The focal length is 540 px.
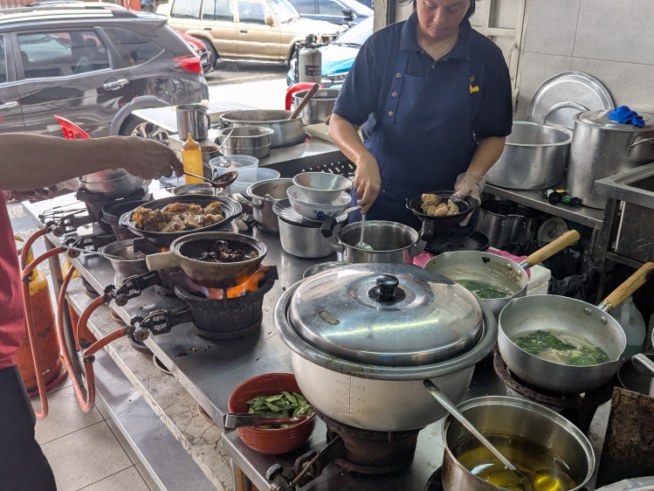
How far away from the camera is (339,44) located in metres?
8.79

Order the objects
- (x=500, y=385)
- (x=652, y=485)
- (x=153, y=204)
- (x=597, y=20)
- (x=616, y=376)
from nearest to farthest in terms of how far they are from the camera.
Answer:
(x=652, y=485), (x=616, y=376), (x=500, y=385), (x=153, y=204), (x=597, y=20)

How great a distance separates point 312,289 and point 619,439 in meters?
0.71

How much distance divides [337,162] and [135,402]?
75.7 inches

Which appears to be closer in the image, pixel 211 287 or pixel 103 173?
pixel 211 287

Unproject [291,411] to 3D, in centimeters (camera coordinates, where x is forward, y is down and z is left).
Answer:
(149, 46, 10)

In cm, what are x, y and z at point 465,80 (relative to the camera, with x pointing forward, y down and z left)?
(240, -74, -63)

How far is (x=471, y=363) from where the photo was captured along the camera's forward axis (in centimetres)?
106

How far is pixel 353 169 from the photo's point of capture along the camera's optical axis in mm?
3837

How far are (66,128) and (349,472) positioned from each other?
2.41 m

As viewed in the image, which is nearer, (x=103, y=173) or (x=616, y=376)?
(x=616, y=376)

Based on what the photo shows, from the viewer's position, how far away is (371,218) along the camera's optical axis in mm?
2595

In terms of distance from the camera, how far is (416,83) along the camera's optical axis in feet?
7.91

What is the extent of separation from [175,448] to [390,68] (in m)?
2.01

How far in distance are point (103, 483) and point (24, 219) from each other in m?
3.79

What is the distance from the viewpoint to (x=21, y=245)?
13.7 feet

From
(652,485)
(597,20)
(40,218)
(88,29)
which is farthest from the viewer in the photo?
(88,29)

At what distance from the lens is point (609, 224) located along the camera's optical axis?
284 cm

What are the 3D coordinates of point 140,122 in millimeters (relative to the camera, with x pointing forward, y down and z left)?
(5914, -1328, 2018)

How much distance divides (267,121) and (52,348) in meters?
1.97

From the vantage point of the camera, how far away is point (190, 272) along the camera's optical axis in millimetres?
1758

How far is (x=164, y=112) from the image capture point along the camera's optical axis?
4.56m

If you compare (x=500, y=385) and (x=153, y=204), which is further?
(x=153, y=204)
